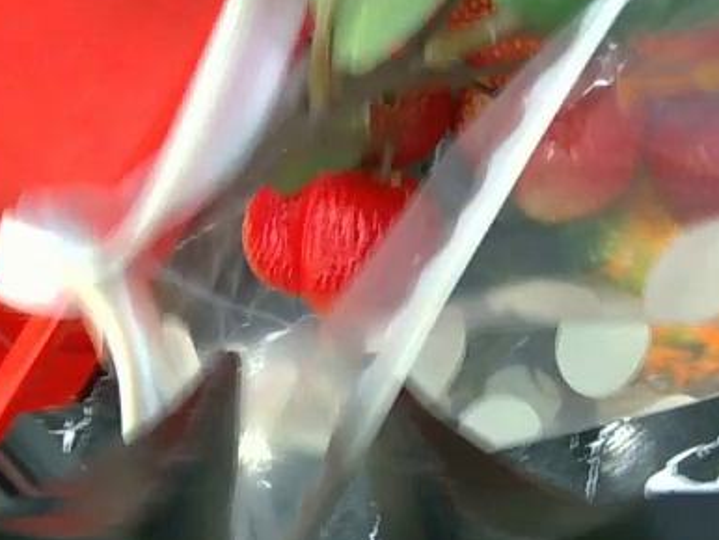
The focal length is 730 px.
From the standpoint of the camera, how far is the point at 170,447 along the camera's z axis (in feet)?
0.319

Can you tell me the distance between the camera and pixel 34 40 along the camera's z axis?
424mm

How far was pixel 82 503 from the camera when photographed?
7.5cm

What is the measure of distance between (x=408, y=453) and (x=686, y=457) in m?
0.231

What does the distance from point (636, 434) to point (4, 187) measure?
1.176 feet

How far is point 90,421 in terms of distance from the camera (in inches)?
14.98

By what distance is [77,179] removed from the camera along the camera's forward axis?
40.0 cm

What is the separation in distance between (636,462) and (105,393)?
26.0 centimetres

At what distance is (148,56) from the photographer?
39.8 cm

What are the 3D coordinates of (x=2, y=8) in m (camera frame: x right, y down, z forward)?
(-0.220, -0.162, 0.435)

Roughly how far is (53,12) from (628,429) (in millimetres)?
384

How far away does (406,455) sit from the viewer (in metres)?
0.110

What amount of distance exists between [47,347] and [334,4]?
0.780ft

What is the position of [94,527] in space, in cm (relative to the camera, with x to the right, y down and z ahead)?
(-2.5, 2.5, 6.8)

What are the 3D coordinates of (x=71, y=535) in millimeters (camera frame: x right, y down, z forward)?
(-25, 23, 61)

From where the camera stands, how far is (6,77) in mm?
426

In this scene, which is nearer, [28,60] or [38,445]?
[38,445]

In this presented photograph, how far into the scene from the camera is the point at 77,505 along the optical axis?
75 mm
